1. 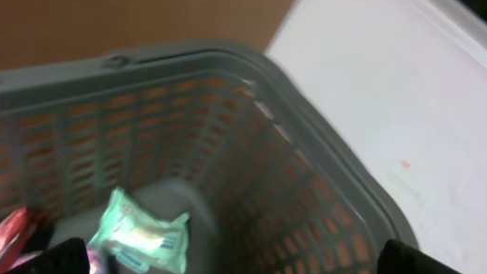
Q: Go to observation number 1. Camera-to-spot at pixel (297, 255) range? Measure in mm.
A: 336 mm
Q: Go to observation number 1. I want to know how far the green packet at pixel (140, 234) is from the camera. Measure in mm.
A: 384 mm
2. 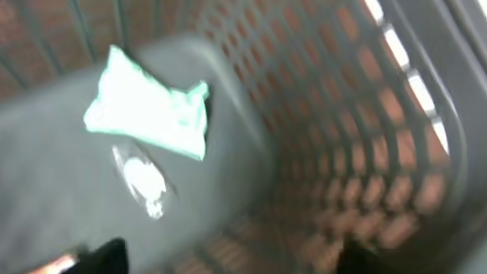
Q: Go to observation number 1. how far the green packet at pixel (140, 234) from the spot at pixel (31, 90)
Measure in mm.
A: 244 mm
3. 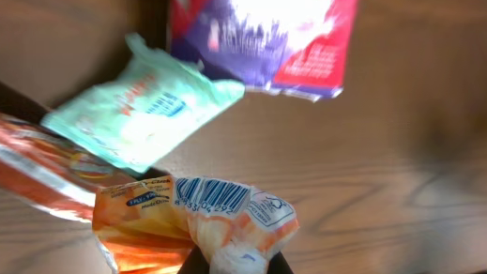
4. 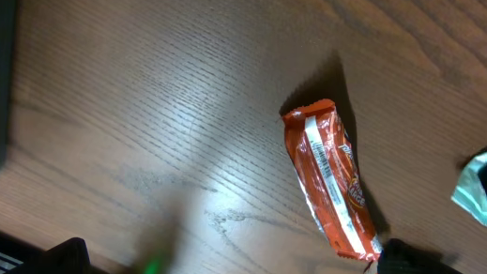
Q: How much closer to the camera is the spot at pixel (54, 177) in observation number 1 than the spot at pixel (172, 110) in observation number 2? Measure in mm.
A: 65 mm
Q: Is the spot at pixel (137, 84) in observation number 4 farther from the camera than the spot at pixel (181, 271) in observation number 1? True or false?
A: false
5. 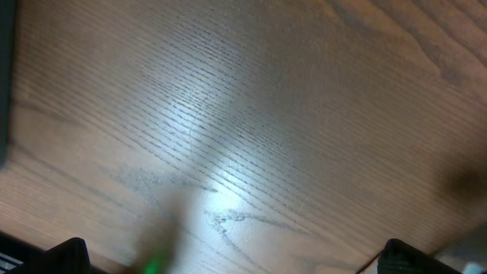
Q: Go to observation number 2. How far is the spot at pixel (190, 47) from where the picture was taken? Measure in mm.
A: 386 mm
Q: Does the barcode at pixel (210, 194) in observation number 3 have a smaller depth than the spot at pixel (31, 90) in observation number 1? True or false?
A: true
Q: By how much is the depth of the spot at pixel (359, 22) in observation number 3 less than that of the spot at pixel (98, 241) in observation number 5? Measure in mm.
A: 63 mm
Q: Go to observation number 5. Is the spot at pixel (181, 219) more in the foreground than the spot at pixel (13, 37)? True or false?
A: false
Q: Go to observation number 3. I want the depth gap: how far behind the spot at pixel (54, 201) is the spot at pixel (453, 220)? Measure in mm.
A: 218 mm
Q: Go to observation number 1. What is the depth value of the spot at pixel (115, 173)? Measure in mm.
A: 357 mm
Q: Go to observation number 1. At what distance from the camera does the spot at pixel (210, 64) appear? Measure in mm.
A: 294 mm
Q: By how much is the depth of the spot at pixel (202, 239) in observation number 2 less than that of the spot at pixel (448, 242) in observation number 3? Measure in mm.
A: 115 mm
